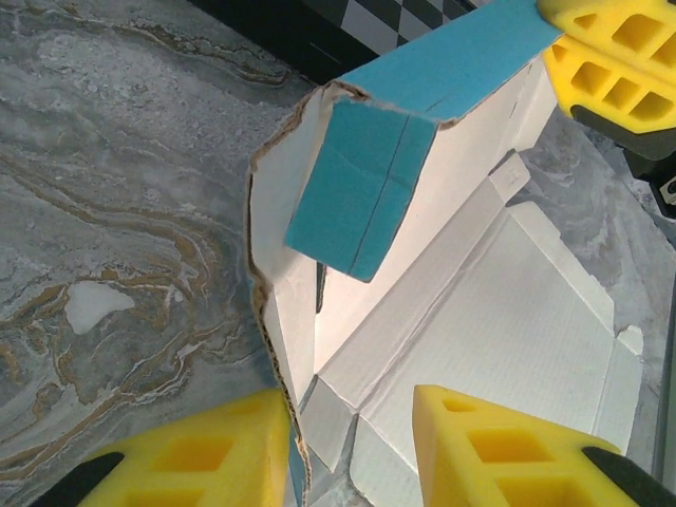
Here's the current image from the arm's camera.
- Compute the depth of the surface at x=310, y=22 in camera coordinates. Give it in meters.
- 0.242 meters
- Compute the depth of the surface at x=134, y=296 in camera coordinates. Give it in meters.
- 0.157 meters
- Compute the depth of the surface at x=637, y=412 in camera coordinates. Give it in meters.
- 0.309 meters
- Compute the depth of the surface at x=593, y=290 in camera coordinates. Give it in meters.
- 0.358 meters
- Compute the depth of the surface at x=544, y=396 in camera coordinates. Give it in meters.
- 0.261 meters
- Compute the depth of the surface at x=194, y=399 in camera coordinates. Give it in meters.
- 0.153 meters
